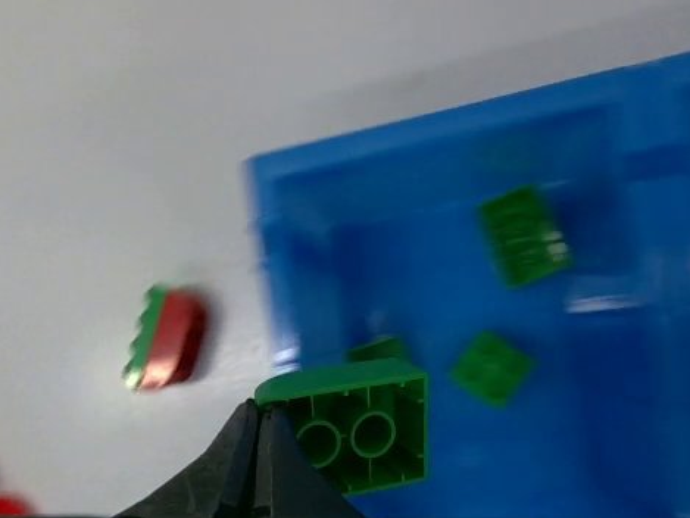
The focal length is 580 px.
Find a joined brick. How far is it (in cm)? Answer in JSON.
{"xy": [168, 337], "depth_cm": 33.7}
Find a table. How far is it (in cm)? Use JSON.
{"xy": [21, 143], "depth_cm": 39.3}
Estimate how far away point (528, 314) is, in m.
0.315
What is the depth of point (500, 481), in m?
0.322
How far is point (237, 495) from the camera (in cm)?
8.9
